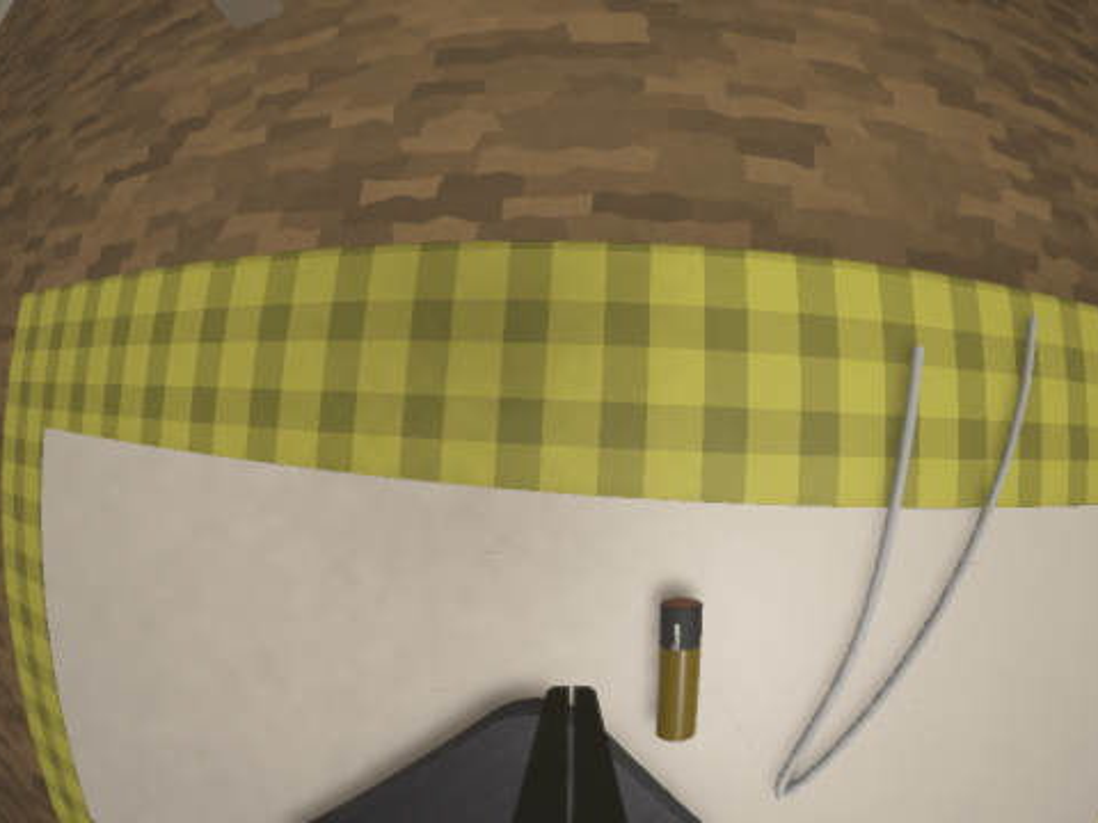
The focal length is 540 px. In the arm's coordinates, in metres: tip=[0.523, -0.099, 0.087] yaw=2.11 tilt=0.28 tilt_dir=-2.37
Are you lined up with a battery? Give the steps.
Battery: pixel (678, 668)
Where the gripper would land: (593, 562)
Error right in the picture ≈ 0.029 m
Error up in the picture ≈ -0.034 m
Picture right, in the arm's axes = (cos(yaw), sin(yaw)) = (cos(2.11), sin(2.11)) = (-0.513, 0.858)
Picture up, in the arm's axes = (-sin(yaw), cos(yaw)) = (-0.858, -0.513)
Move = error right × picture right + error up × picture up = 0.029 × (-0.513, 0.858) + (-0.034) × (-0.858, -0.513) = (0.014, 0.042) m
Target = tip + move = (0.523, -0.099) + (0.014, 0.042) = (0.537, -0.057) m
Length of the move = √(0.014² + 0.042²) = 0.044 m
Lined up (within 0.02 m)? 0.044 ≥ 0.02, so no
